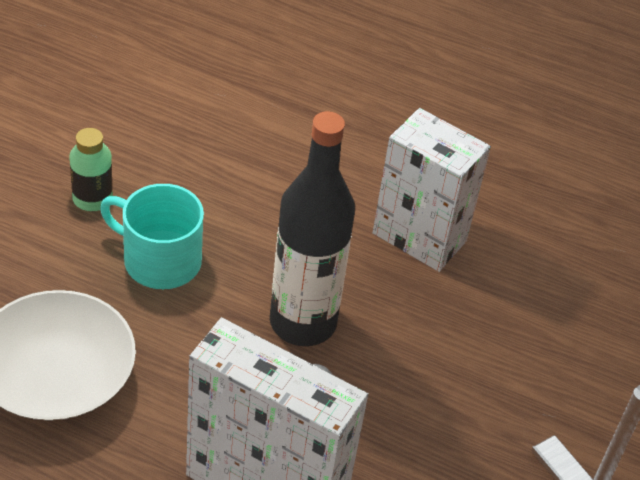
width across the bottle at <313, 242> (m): 0.07
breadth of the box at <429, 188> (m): 0.11
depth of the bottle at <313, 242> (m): 1.33
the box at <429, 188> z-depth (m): 1.47
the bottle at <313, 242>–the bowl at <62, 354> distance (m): 0.31
